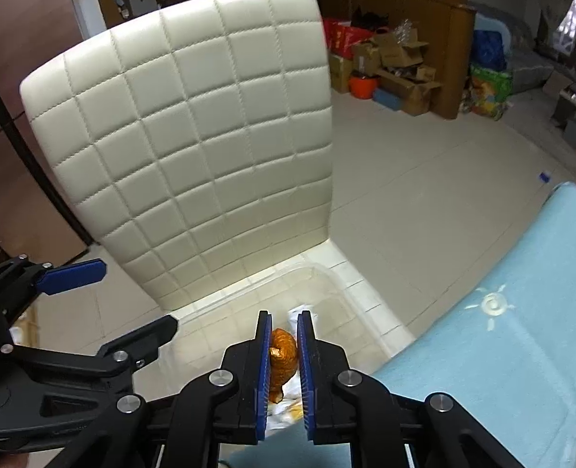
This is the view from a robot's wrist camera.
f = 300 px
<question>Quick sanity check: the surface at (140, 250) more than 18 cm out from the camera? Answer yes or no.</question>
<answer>Yes.</answer>
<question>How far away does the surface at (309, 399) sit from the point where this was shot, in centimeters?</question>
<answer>7.2 cm.</answer>
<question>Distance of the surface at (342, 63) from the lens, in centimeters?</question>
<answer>190.9 cm.</answer>
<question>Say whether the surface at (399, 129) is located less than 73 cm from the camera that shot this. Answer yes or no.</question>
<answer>No.</answer>
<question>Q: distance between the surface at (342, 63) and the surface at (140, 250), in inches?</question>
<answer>81.6 in.</answer>
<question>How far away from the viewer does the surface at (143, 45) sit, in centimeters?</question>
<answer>26.0 cm.</answer>
